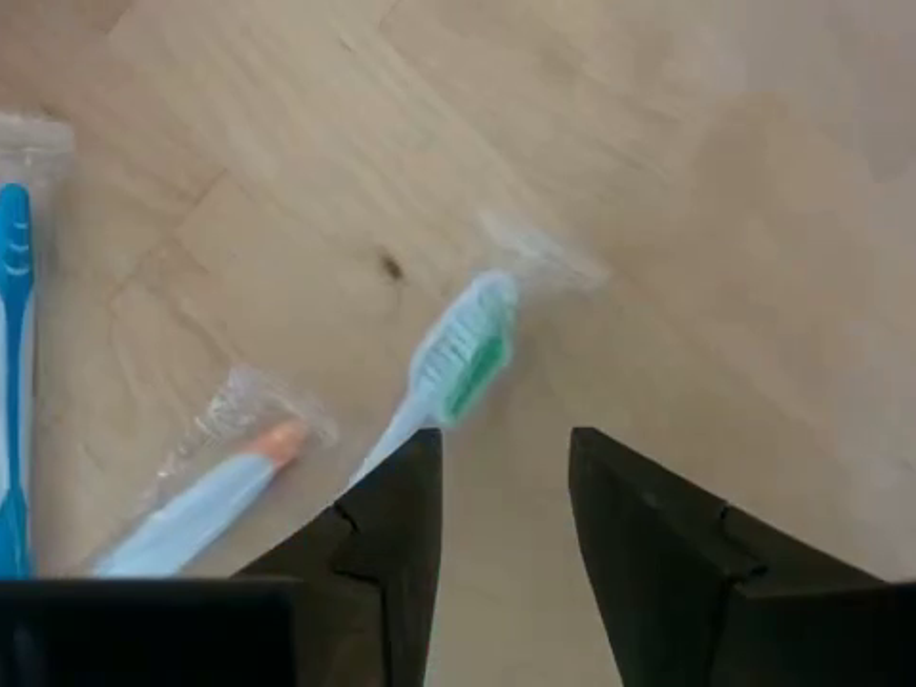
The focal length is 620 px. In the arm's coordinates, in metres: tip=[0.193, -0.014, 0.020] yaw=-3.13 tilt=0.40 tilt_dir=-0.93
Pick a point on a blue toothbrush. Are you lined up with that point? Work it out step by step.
Blue toothbrush: at (2, 382)
Spot straight below the gripper: (520, 427)
Offset right in the picture ≈ -0.126 m
Offset up in the picture ≈ 0.007 m
Picture right, in the arm's axes = (cos(yaw), sin(yaw)) = (cos(-3.13), sin(-3.13)) = (-1.000, -0.012)
Picture up, in the arm's axes = (-sin(yaw), cos(yaw)) = (0.012, -1.000)
Move = offset right · picture right + offset up · picture up = -0.126 · (-1.000, -0.012) + 0.007 · (0.012, -1.000) = (0.126, -0.005) m
Goal = tip + move = (0.193, -0.014) + (0.126, -0.005) = (0.319, -0.019) m
Length of the move = √(0.126² + (-0.005)²) = 0.126 m
Lined up (within 0.02 m)? 0.126 ≥ 0.02, so no
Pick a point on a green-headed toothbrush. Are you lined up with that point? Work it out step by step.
Green-headed toothbrush: at (451, 373)
Spot straight below the gripper: (520, 427)
Offset right in the picture ≈ -0.015 m
Offset up in the picture ≈ 0.012 m
Picture right, in the arm's axes = (cos(yaw), sin(yaw)) = (cos(-3.13), sin(-3.13)) = (-1.000, -0.012)
Picture up, in the arm's axes = (-sin(yaw), cos(yaw)) = (0.012, -1.000)
Move = offset right · picture right + offset up · picture up = -0.015 · (-1.000, -0.012) + 0.012 · (0.012, -1.000) = (0.015, -0.012) m
Goal = tip + move = (0.193, -0.014) + (0.015, -0.012) = (0.208, -0.026) m
Length of the move = √(0.015² + (-0.012)²) = 0.019 m
Lined up (within 0.02 m)? 0.019 < 0.02, so yes
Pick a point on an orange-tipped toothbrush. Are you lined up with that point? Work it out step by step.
Orange-tipped toothbrush: at (212, 499)
Spot straight below the gripper: (520, 427)
Offset right in the picture ≈ -0.073 m
Offset up in the picture ≈ -0.020 m
Picture right, in the arm's axes = (cos(yaw), sin(yaw)) = (cos(-3.13), sin(-3.13)) = (-1.000, -0.012)
Picture up, in the arm's axes = (-sin(yaw), cos(yaw)) = (0.012, -1.000)
Move = offset right · picture right + offset up · picture up = -0.073 · (-1.000, -0.012) + (-0.020) · (0.012, -1.000) = (0.073, 0.021) m
Goal = tip + move = (0.193, -0.014) + (0.073, 0.021) = (0.266, 0.007) m
Length of the move = √(0.073² + 0.021²) = 0.076 m
Lined up (within 0.02 m)? 0.076 ≥ 0.02, so no
